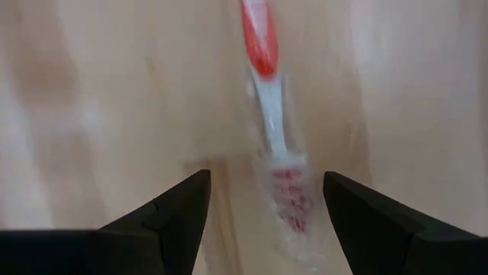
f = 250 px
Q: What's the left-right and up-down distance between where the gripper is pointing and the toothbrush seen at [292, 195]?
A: 0.013 metres right, 0.011 metres down.
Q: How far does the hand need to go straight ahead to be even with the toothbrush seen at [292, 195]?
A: ~0.006 metres.
